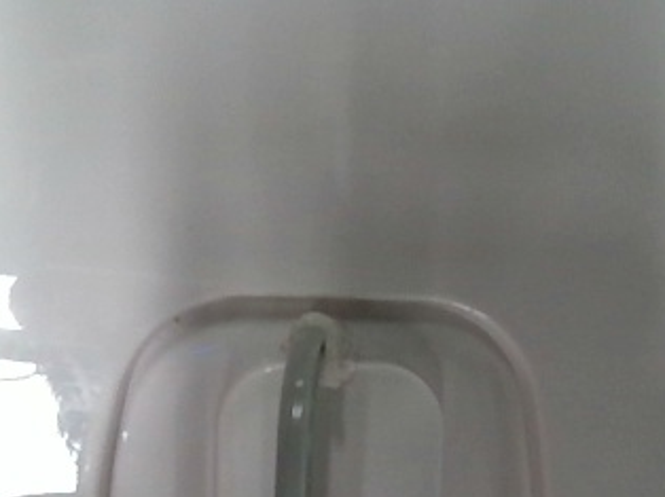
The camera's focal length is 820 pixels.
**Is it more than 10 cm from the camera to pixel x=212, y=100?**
Yes

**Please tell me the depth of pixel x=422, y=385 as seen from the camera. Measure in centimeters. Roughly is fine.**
24 cm

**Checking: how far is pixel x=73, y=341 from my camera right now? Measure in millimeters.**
227 mm

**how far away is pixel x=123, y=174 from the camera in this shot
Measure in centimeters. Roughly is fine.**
23 cm

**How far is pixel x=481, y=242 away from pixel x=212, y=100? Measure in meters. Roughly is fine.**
0.09 m

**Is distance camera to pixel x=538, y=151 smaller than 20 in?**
Yes

